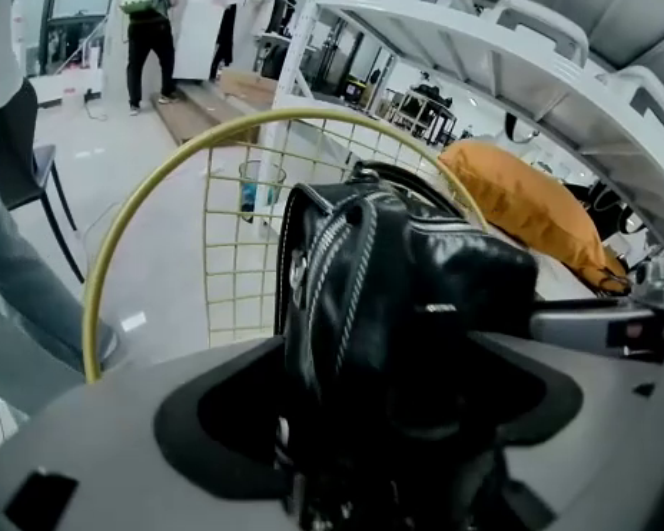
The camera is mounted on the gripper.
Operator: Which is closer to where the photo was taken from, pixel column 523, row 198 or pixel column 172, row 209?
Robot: pixel column 523, row 198
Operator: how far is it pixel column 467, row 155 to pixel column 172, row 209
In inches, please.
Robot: 54.2
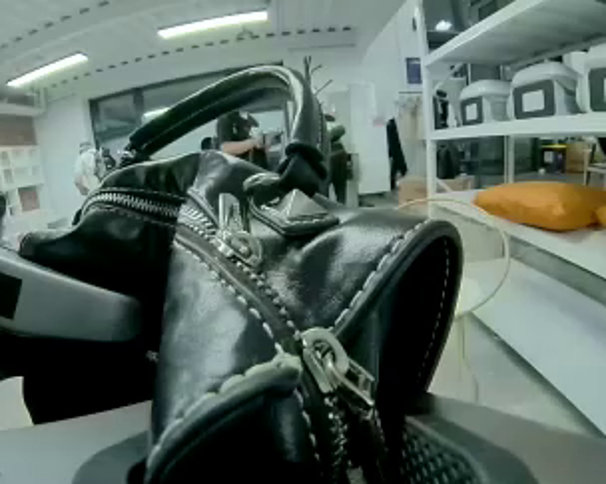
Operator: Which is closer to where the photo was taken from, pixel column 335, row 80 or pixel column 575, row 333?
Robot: pixel column 575, row 333
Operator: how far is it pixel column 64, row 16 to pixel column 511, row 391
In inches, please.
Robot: 184.4
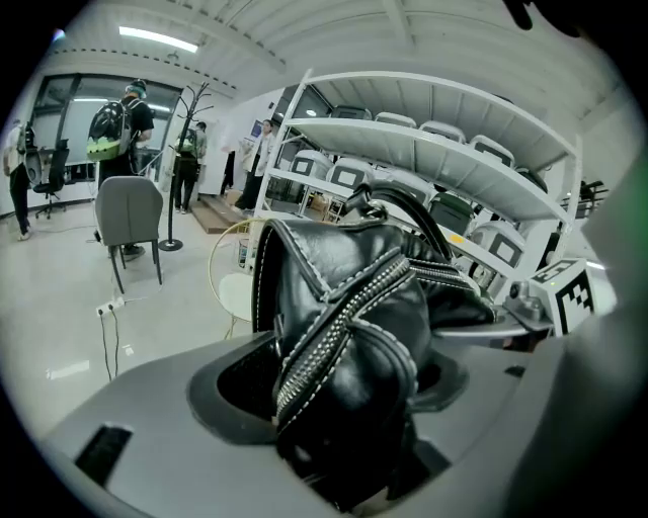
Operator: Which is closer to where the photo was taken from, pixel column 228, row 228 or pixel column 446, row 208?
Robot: pixel column 446, row 208
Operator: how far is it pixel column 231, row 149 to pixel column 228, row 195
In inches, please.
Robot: 55.2
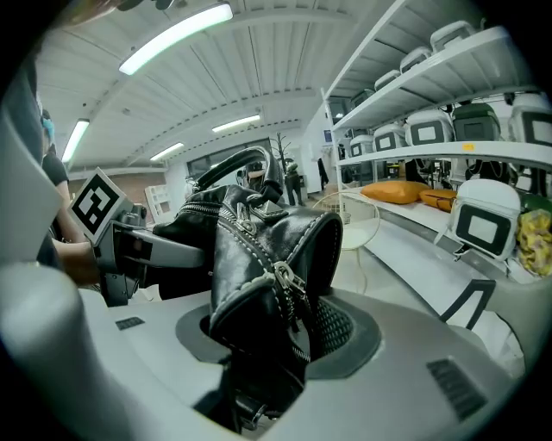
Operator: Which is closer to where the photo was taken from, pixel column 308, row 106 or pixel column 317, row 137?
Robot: pixel column 308, row 106
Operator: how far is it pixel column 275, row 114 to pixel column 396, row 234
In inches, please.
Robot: 161.3
